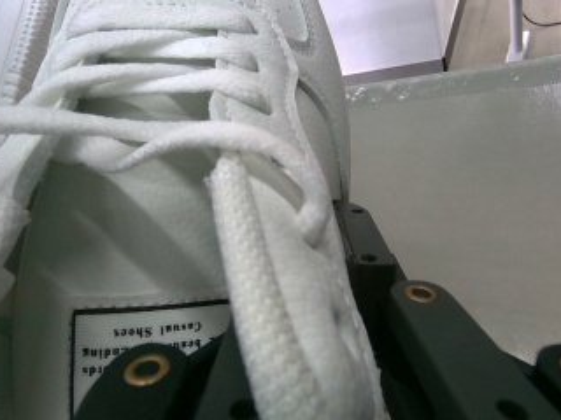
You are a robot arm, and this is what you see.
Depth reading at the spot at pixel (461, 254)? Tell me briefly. I'd say 211 mm.
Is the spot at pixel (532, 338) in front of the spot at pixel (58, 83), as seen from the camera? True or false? false
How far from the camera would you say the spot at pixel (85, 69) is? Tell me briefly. That's 88 mm.
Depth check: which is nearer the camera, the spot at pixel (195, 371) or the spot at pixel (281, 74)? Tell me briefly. Pretty sure it's the spot at pixel (195, 371).
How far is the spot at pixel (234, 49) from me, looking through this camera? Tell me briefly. The depth is 92 mm.
